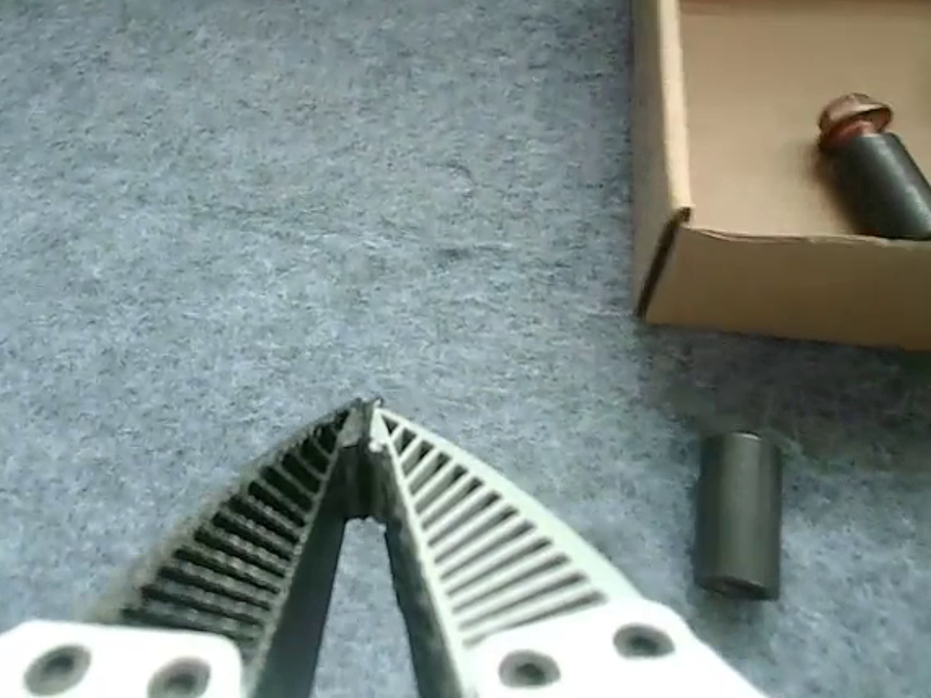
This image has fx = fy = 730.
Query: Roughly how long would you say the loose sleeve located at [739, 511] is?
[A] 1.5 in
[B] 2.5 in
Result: A
